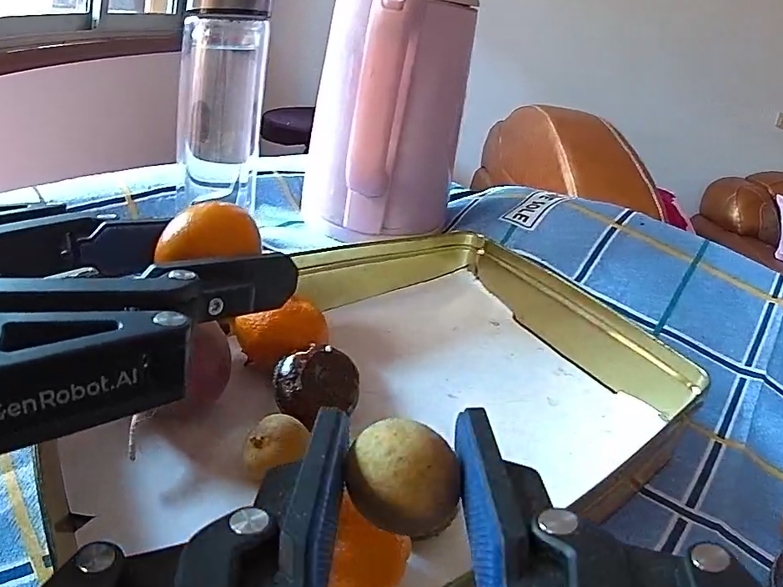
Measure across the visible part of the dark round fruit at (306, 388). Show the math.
Actual size ≈ 4.0 cm
Edges: (276, 401), (356, 367)
Size in pixels = √((356 − 276)² + (401 − 367)²) = 87 px
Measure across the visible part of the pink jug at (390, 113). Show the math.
Actual size ≈ 12.5 cm
Edges: (316, 102), (459, 125)
Size in pixels = √((459 − 316)² + (125 − 102)²) = 145 px
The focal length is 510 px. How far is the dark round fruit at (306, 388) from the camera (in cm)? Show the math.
Distance from the camera = focal length × actual size ÷ size in pixels = 510 × 4.0 ÷ 87 = 23.4 cm
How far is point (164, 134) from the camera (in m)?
1.73
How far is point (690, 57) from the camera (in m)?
2.06
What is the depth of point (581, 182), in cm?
120.0
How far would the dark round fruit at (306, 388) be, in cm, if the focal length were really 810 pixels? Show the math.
Distance from the camera = focal length × actual size ÷ size in pixels = 810 × 4.0 ÷ 87 = 37.2 cm
